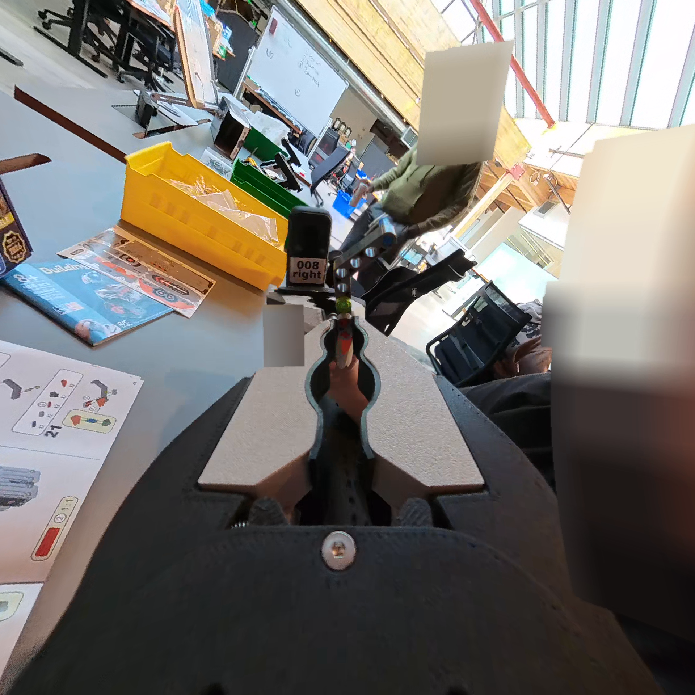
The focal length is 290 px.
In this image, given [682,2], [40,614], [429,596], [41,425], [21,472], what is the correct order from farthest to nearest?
[682,2] → [41,425] → [21,472] → [40,614] → [429,596]

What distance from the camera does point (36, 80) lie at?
2107mm

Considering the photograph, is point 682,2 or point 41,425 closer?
point 41,425

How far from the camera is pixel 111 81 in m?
2.969

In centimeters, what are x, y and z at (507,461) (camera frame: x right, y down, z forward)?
(3.8, 2.7, 6.9)

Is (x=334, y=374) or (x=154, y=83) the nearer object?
(x=334, y=374)

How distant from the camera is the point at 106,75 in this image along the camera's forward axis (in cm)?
301.8

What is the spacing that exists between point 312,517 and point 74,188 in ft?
2.027

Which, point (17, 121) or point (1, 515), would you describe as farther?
point (17, 121)

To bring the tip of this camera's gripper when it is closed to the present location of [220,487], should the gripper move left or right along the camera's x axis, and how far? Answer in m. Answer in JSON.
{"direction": "left", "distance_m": 0.027}

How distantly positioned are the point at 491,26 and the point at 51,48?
581.0 centimetres

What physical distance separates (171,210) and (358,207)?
3.851 m

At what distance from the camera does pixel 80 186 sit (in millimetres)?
482

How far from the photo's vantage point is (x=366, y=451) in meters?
0.072

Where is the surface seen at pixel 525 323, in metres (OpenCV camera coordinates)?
(0.971, -0.129, 1.588)

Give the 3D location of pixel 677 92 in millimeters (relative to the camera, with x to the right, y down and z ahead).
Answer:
(4372, -3387, 3868)

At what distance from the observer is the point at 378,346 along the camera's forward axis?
0.361 ft

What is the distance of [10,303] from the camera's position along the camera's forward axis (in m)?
0.292

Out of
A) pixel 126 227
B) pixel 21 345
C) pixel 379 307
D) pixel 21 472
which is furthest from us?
pixel 379 307

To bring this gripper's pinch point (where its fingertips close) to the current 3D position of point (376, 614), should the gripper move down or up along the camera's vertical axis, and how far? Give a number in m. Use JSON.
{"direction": "down", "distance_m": 0.054}

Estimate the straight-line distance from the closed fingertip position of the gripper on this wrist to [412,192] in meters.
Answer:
1.710

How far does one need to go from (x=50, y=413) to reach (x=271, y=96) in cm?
396.1

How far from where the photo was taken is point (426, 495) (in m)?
0.063

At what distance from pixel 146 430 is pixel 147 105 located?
1.028 metres

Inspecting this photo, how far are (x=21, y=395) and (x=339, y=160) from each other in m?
2.510

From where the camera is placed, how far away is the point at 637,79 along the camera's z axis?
418.6cm

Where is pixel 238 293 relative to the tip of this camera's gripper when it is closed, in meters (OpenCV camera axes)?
(-0.207, -0.089, 0.401)
